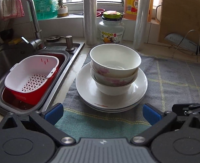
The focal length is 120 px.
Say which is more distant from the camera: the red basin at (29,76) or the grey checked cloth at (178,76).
the red basin
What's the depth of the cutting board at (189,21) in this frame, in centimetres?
roughly 37.5 centimetres
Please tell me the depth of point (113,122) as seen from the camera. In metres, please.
roughly 0.268 metres
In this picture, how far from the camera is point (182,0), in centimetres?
roughly 34.5 centimetres
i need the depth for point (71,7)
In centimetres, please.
roughly 60.3 centimetres
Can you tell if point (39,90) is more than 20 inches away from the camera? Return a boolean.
false
